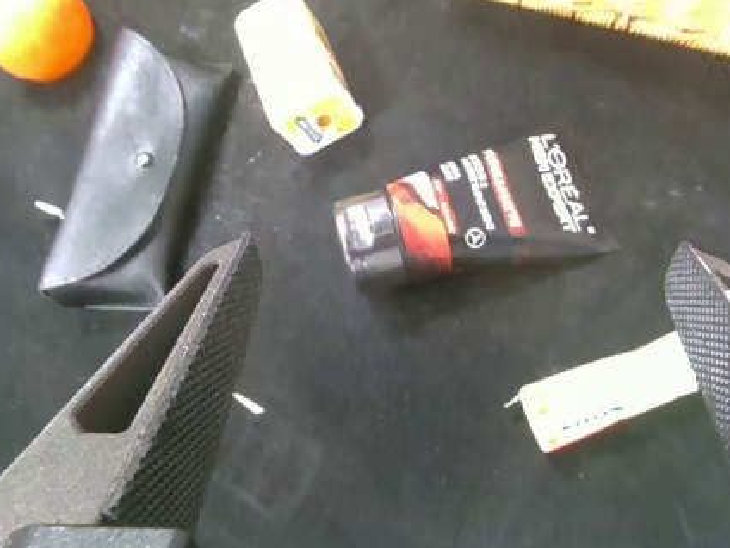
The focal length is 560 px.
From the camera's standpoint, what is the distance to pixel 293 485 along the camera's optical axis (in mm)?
293

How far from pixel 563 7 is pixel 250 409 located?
27.7cm

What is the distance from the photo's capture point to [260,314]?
0.326 m

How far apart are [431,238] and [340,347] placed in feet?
0.273

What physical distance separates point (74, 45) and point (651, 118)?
38.7cm

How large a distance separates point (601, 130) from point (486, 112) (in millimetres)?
63

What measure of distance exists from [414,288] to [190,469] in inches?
8.37

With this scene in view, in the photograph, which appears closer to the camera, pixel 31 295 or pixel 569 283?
pixel 569 283

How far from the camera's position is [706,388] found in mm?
99

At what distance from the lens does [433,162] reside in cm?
30.9

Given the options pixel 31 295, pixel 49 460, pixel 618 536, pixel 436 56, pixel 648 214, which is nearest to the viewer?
pixel 49 460

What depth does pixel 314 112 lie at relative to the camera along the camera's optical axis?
1.019 ft

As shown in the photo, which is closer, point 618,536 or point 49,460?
point 49,460

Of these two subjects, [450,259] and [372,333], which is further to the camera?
[372,333]

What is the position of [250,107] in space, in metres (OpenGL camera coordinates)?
(-0.072, 0.106, -0.367)

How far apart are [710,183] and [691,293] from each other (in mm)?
182

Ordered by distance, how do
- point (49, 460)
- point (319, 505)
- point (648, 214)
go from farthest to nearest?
point (319, 505)
point (648, 214)
point (49, 460)

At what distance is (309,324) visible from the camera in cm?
31.3

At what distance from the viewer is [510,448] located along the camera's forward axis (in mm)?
257

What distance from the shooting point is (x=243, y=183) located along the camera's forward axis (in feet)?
1.161

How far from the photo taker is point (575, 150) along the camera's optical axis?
0.280m

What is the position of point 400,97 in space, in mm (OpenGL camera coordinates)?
(21, 103, -327)

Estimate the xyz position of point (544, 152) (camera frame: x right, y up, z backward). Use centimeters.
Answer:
(9.2, 6.2, -27.8)
